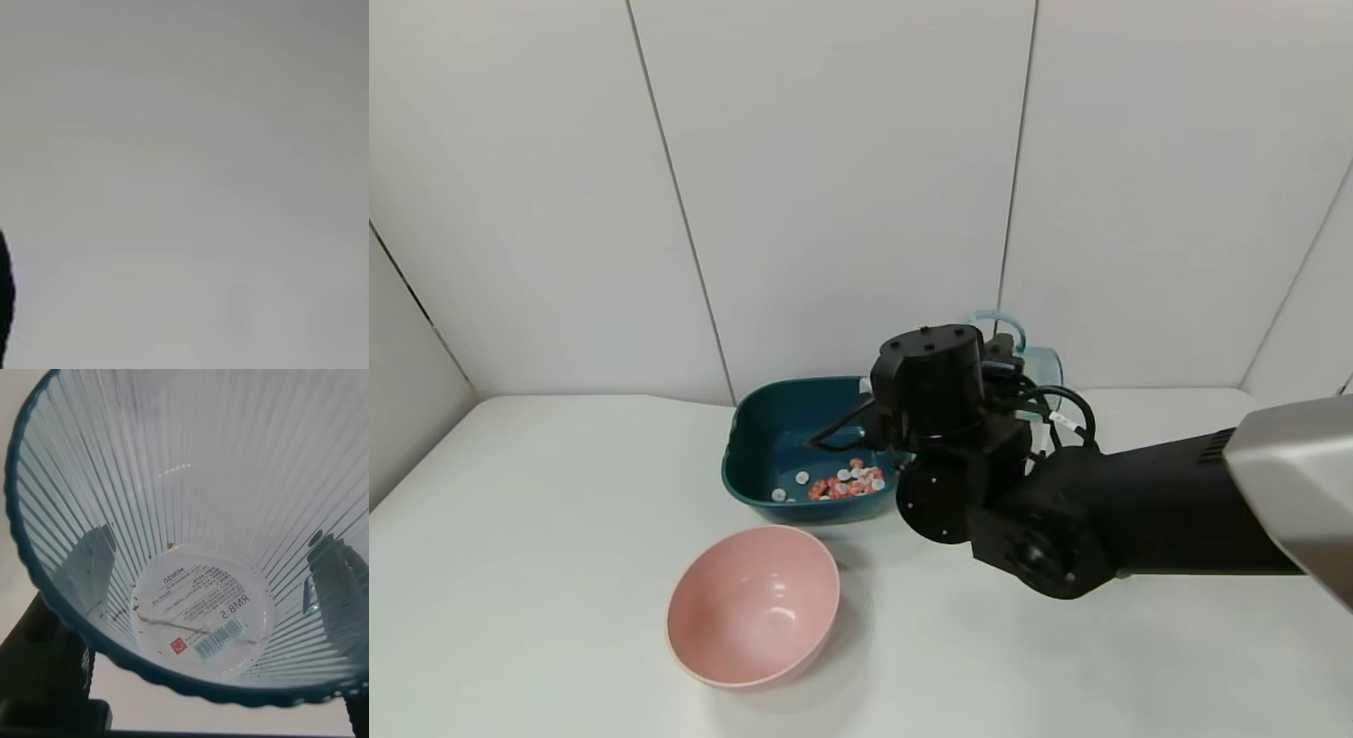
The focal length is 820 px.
Q1. Would you say the point at (19, 176) sits under 0.9 m away from the camera?
Options: Yes | No
A1. Yes

Q2. The point at (299, 243) is how far from the camera?
Options: 0.20 m | 0.38 m
A2. 0.38 m

Q3. Depth ordering question: the point at (293, 329) in front of the point at (260, 37) relative to the camera?
Options: Yes | No
A3. Yes

Q4. What distance separates the point at (82, 329) from the camera?
Options: 0.18 m | 0.35 m
A4. 0.35 m

Q5. Tell me the distance from the viewpoint to the point at (133, 299).
Options: 0.36 m | 0.08 m | 0.17 m
A5. 0.36 m

Q6. distance from camera to the point at (286, 220)?
Options: 0.11 m | 0.39 m | 0.26 m | 0.17 m
A6. 0.39 m

